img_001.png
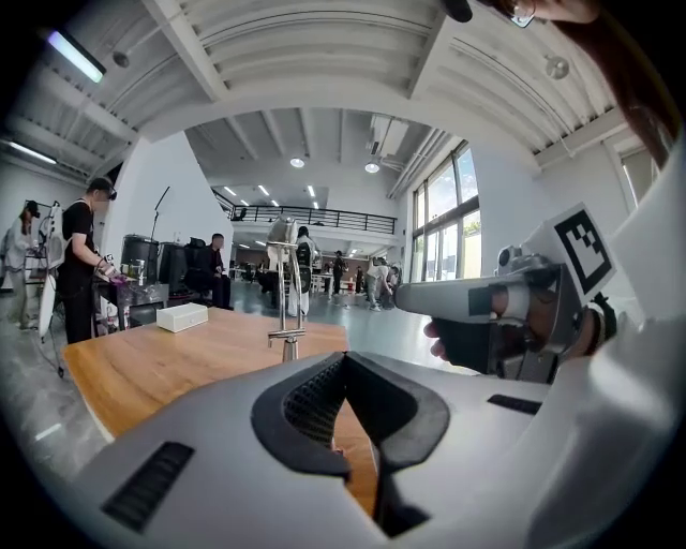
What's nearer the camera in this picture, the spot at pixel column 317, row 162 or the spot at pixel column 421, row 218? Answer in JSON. {"answer": "spot at pixel column 421, row 218"}
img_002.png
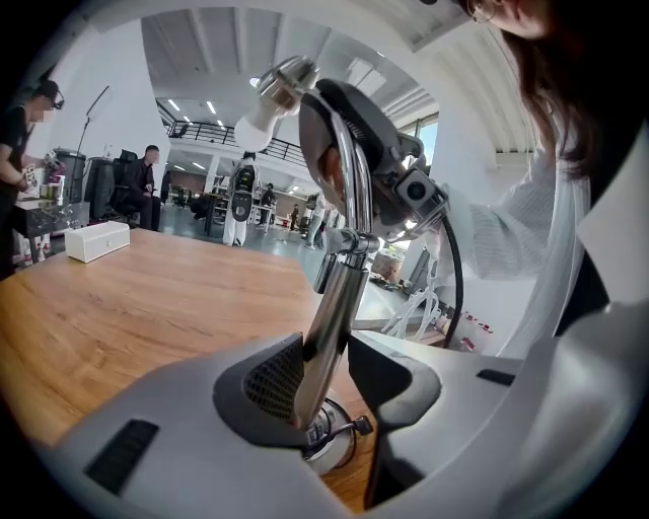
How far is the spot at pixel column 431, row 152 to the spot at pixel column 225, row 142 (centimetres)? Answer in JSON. {"answer_cm": 710}
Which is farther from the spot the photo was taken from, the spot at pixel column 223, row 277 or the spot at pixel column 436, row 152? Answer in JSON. {"answer": "spot at pixel column 436, row 152"}
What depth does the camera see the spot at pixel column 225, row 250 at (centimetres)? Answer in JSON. {"answer_cm": 70}
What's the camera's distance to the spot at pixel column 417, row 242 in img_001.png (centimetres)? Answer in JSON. {"answer_cm": 572}
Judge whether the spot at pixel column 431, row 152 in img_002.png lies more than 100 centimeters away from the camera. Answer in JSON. {"answer": true}
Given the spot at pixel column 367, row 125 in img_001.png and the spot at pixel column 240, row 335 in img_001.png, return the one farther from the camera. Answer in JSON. {"answer": "spot at pixel column 367, row 125 in img_001.png"}
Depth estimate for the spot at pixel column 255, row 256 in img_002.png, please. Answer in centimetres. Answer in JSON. {"answer_cm": 76}
